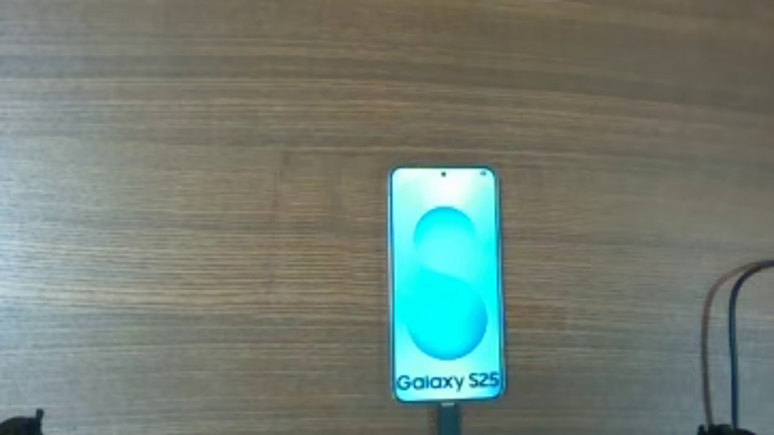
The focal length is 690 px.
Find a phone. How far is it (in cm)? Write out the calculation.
Pixel: (444, 199)
Edges: (442, 170), (449, 402)
Size in pixels = √((449 − 442)² + (402 − 170)²) = 232 px
Actual size ≈ 14.4 cm
Distance = focal length × actual size ÷ size in pixels = 690 × 14.4 ÷ 232 = 42.8 cm
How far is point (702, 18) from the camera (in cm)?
49.2
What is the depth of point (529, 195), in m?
0.46
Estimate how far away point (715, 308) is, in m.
0.47
